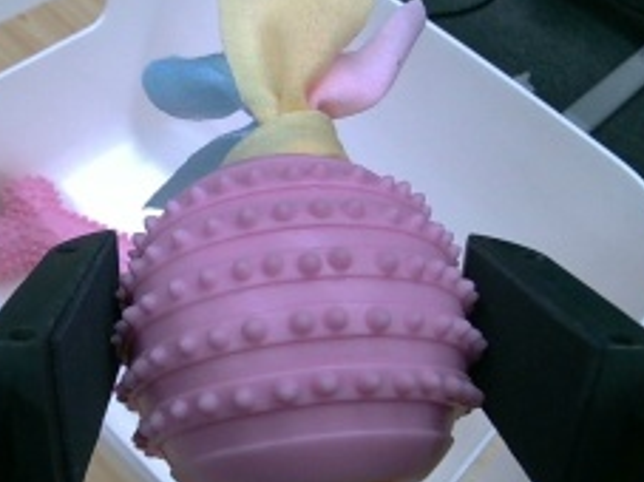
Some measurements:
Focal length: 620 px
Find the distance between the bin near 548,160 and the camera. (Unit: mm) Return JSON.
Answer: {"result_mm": 238}
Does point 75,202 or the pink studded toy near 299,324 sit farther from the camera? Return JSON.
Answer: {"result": "point 75,202"}
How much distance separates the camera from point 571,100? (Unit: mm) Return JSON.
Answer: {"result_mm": 1487}
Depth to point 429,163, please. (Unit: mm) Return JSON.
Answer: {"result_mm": 275}
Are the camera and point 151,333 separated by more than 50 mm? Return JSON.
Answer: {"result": true}
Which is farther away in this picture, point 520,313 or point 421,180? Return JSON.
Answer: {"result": "point 421,180"}
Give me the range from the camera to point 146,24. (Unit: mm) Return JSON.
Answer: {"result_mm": 312}
